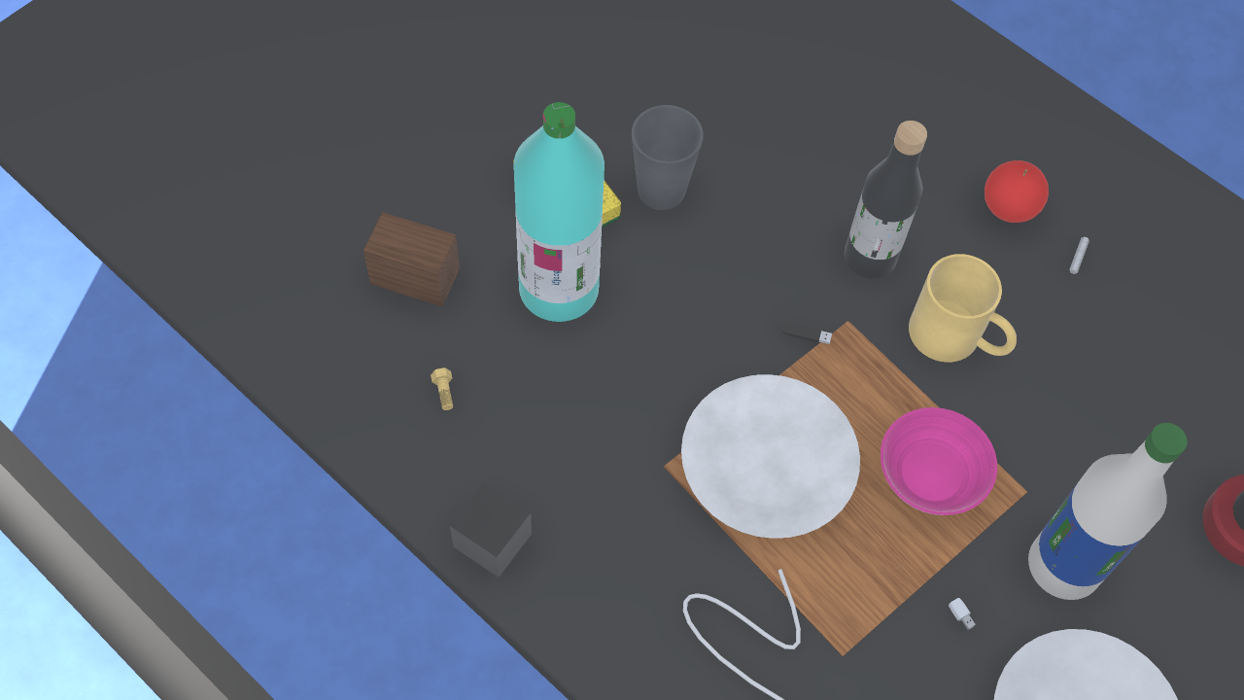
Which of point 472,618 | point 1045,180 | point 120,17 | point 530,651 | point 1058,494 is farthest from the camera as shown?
point 472,618

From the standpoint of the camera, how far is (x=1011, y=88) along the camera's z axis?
1848mm

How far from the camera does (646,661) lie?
1497mm

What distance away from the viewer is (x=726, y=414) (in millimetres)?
1614

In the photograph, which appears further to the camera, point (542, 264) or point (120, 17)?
point (120, 17)

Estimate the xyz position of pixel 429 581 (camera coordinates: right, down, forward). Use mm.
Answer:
(-304, 366, 2425)

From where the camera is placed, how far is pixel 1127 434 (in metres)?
1.634

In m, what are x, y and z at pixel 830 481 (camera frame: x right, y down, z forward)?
(0.215, 0.136, 1.582)

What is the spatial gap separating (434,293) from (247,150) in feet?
1.001

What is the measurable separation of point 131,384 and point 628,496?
1293mm

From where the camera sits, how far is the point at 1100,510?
138.1cm

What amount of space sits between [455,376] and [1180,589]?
776mm

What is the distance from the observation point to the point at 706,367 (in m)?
1.653

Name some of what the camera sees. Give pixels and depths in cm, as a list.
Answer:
- bolt (443, 386): 161.4 cm

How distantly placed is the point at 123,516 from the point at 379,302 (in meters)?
0.998

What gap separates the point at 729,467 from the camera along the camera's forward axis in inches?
62.68

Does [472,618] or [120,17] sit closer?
[120,17]

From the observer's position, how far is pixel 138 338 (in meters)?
2.611
